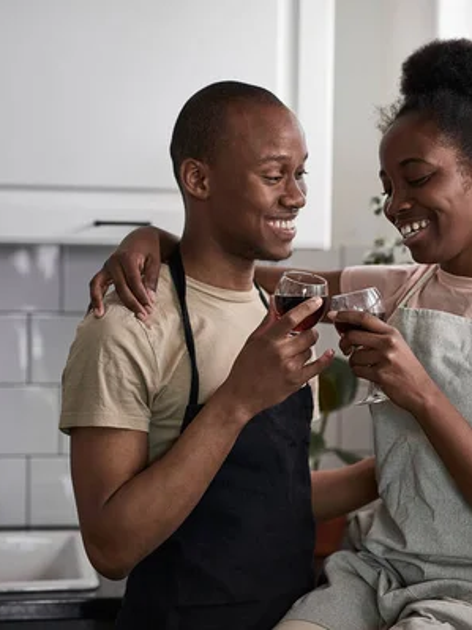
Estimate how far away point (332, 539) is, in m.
2.41
